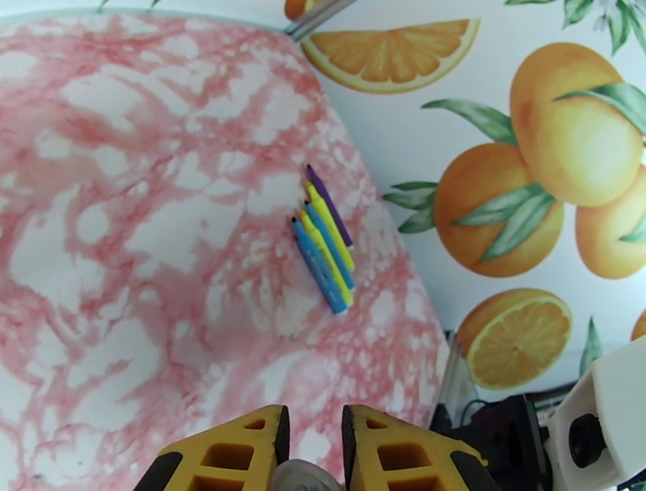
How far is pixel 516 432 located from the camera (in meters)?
0.12

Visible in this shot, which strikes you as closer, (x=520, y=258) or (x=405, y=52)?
(x=405, y=52)

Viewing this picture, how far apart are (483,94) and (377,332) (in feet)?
1.46

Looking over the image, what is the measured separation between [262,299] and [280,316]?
0.085 ft

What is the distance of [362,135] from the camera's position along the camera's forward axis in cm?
63.9

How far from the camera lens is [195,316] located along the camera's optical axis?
251mm

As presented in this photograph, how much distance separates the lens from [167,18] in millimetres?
311

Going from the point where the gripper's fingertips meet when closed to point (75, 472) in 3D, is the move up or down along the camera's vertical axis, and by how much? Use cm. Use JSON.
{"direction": "down", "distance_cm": 8.9}

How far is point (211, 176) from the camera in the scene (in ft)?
1.01

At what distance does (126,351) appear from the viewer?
0.646ft

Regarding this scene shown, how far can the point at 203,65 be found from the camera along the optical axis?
1.120ft

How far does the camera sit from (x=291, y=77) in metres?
0.49

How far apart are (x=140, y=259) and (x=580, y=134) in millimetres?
666

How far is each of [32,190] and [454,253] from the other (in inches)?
26.53

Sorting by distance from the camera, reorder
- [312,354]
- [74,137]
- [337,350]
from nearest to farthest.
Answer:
1. [74,137]
2. [312,354]
3. [337,350]

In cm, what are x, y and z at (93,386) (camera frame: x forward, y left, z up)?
(16.8, 14.1, -8.7)

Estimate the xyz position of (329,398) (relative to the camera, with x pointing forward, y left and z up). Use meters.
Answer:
(0.336, -0.014, -0.155)

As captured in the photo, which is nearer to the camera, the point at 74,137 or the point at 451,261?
the point at 74,137

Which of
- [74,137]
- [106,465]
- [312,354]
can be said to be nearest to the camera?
[106,465]

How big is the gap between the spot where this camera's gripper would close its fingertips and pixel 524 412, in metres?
0.10

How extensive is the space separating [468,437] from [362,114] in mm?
605

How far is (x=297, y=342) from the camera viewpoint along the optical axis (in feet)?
1.08

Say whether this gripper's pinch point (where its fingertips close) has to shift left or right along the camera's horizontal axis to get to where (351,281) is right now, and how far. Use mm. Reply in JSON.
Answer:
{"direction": "right", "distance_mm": 40}

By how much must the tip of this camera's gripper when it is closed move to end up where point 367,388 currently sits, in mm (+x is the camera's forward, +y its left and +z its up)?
(302, -62, -121)

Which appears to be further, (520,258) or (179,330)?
(520,258)

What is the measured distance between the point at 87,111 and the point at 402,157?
54.2 cm

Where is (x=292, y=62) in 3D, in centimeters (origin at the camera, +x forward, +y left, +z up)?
(51.6, 3.8, 31.6)
